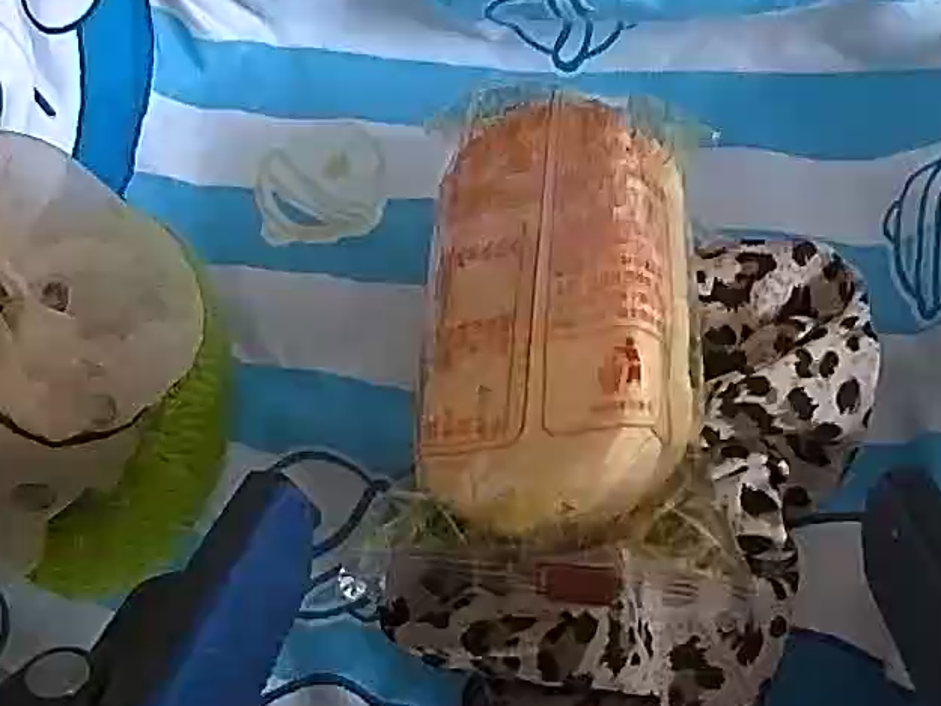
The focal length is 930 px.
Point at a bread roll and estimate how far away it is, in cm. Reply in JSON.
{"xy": [556, 380], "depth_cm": 12.6}
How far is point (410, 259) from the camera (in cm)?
20.2
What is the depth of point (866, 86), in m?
0.206
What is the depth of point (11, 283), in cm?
13.5
